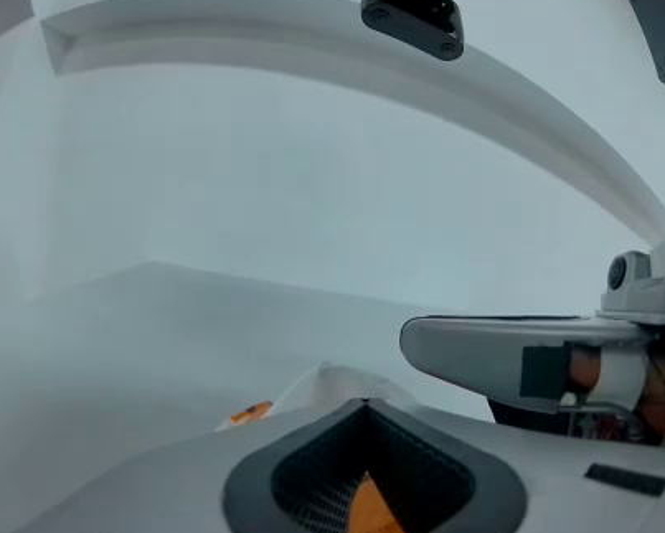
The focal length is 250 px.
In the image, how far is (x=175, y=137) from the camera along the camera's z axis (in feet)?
1.956

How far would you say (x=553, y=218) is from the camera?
0.729m

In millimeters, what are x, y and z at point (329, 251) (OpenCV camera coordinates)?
(-10, -42, 692)

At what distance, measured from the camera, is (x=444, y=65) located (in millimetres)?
579

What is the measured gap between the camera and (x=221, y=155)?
61.9 centimetres

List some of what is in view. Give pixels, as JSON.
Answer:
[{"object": "pack", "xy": [372, 518]}]

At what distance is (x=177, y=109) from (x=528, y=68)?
3.217ft

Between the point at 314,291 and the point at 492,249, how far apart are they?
60.0cm

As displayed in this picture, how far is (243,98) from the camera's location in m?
0.592

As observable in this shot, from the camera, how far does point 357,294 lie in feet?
2.366

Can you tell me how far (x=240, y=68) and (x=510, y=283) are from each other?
1100mm

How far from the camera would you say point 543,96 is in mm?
512

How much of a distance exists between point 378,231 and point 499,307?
0.540 m

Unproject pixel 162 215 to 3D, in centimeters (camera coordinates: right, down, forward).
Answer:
(-47.6, -14.4, 63.3)

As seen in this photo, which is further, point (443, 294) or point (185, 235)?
point (443, 294)

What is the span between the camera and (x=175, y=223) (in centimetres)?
64.2

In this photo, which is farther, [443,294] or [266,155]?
[443,294]
